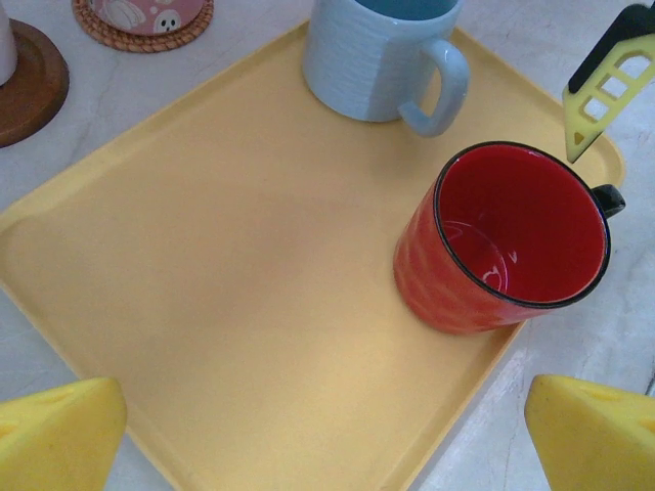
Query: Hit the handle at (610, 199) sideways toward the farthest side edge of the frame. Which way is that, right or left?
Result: left
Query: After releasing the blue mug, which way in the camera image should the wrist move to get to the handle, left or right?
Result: right
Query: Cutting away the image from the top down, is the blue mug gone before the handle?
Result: yes
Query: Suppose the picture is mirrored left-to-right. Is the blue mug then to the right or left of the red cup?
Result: right
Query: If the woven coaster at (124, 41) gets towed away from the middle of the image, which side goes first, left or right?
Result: left
